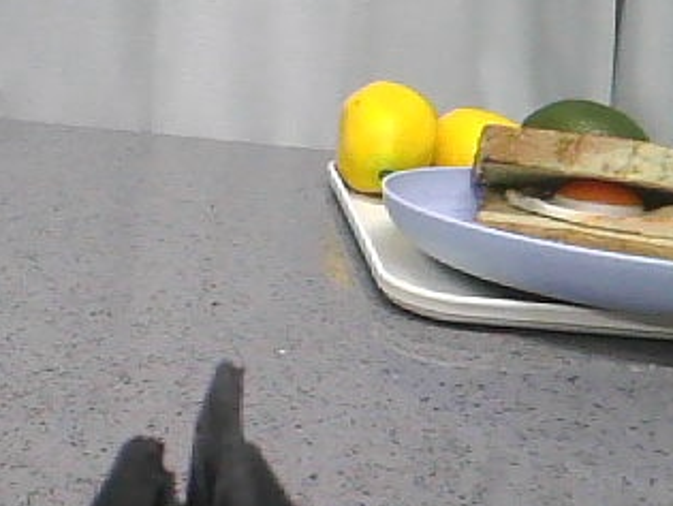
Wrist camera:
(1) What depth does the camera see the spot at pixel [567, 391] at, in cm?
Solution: 42 centimetres
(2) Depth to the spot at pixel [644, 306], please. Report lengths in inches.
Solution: 18 inches
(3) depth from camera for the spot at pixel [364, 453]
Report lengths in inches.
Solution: 14 inches
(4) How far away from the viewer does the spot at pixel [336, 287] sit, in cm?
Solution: 50 centimetres
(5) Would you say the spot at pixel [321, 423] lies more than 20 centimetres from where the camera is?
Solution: Yes
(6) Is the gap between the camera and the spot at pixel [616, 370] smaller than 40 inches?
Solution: Yes
